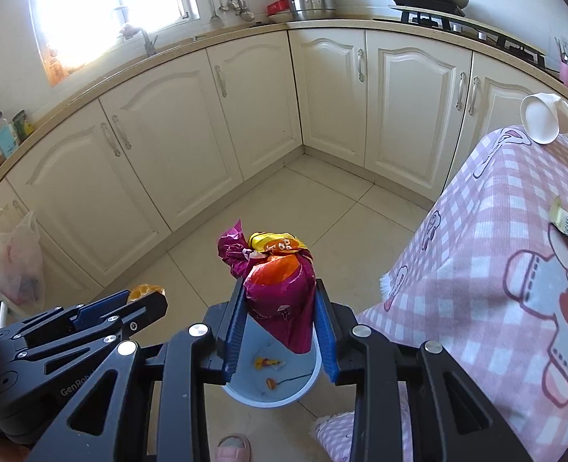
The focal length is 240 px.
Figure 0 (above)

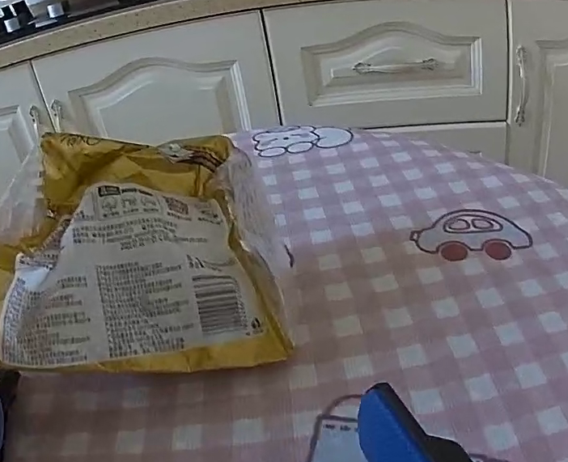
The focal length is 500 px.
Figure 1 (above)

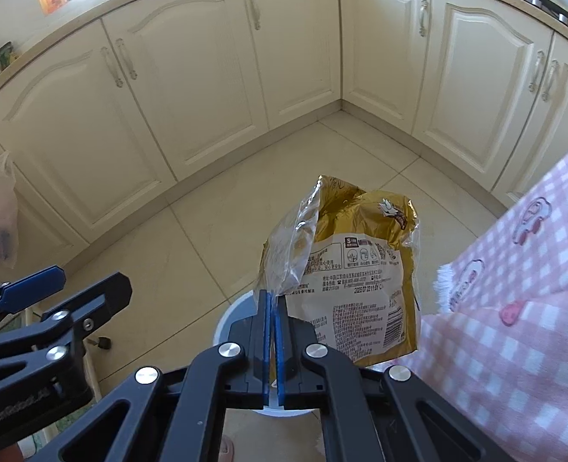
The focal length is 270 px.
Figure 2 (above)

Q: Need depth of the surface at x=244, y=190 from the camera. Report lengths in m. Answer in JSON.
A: {"answer_m": 1.004}
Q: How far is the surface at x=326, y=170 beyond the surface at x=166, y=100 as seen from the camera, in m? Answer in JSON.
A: {"answer_m": 0.319}
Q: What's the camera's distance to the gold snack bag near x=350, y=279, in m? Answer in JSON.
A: {"answer_m": 0.130}
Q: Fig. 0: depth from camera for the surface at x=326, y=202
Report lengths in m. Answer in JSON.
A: {"answer_m": 1.140}
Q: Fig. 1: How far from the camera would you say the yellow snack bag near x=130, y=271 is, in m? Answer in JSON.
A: {"answer_m": 0.202}
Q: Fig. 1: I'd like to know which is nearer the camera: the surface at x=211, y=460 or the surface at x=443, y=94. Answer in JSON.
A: {"answer": "surface at x=211, y=460"}
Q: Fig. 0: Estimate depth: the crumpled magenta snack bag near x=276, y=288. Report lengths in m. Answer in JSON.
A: {"answer_m": 0.105}
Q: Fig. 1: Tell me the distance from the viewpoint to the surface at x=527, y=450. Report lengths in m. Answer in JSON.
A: {"answer_m": 0.161}
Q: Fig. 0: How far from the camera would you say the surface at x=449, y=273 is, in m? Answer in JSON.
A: {"answer_m": 0.118}
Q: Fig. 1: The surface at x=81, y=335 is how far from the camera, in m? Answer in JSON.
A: {"answer_m": 0.179}
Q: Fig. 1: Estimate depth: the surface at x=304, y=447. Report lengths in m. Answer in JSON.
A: {"answer_m": 0.179}
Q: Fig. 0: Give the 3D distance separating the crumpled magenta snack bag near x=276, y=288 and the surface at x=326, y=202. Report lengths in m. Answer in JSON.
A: {"answer_m": 1.067}
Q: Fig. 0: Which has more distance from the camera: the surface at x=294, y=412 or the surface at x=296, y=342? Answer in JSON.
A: {"answer": "surface at x=294, y=412"}
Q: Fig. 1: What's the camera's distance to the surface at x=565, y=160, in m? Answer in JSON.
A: {"answer_m": 0.862}
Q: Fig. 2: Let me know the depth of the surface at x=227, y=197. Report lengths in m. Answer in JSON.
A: {"answer_m": 0.994}
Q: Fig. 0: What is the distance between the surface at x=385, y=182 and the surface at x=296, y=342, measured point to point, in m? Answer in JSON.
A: {"answer_m": 1.147}
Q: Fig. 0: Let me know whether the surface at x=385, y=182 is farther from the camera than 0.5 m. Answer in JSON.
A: {"answer": true}
